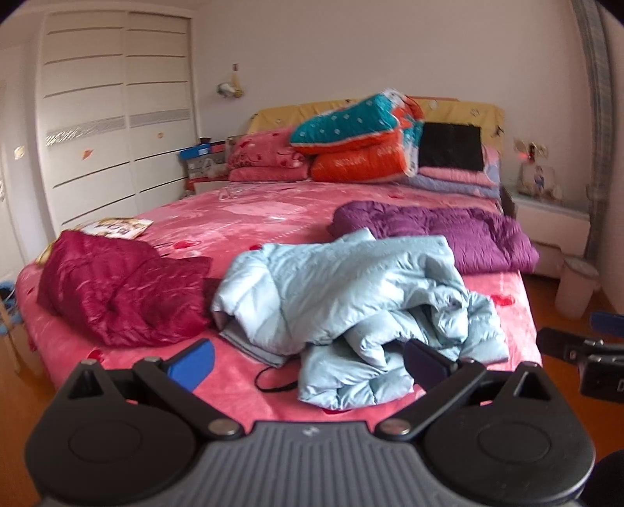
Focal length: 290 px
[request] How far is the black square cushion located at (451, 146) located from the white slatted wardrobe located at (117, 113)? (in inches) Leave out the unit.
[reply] 101.0
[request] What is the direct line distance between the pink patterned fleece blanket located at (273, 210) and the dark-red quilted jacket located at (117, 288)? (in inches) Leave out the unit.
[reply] 29.4
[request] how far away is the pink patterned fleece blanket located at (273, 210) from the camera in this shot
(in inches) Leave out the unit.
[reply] 44.0
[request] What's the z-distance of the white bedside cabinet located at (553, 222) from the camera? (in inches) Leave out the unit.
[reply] 44.9
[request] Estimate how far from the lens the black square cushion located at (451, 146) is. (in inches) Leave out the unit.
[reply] 52.5
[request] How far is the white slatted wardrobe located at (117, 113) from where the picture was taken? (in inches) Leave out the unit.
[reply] 71.4
